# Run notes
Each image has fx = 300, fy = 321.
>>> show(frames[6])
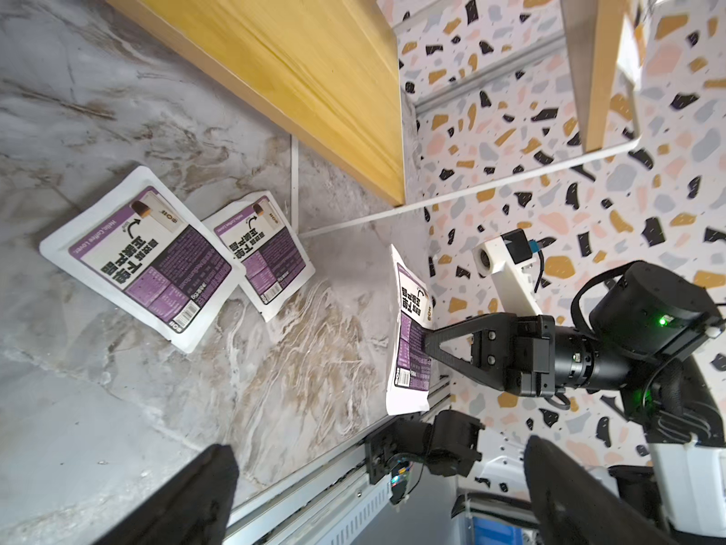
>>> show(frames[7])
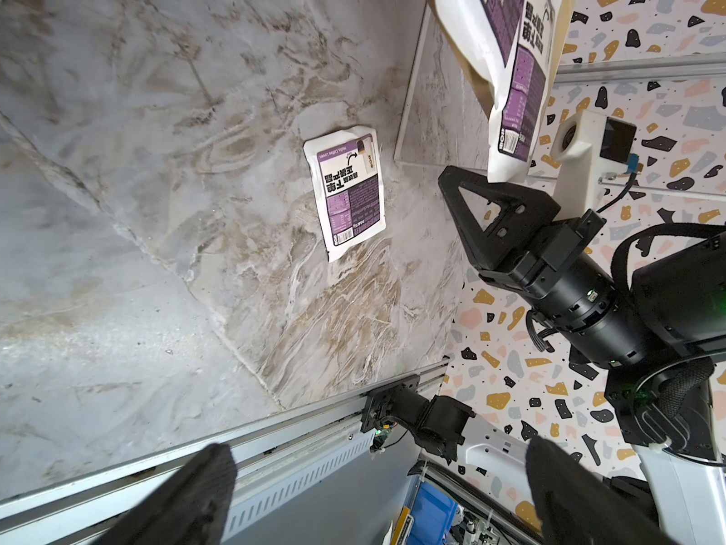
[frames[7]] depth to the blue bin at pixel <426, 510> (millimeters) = 899
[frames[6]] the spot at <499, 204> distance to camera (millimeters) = 777
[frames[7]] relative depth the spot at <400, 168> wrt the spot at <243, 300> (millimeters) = 143
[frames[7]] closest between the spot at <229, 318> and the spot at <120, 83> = spot at <120, 83>
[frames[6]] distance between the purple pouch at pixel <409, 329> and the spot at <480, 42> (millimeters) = 764
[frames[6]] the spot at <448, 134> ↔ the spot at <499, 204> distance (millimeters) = 242
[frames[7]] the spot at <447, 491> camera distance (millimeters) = 775
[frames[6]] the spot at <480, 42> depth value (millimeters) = 719
